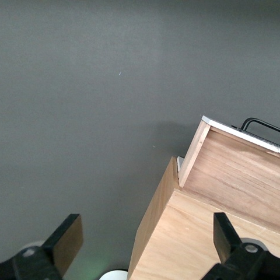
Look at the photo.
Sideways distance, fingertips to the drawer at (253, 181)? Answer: 20.7 centimetres right
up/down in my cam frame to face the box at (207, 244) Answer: down
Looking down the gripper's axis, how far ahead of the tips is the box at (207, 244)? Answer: about 25.7 centimetres
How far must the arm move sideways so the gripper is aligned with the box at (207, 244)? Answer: 9.7 centimetres right
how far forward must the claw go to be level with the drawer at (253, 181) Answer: about 31.9 centimetres
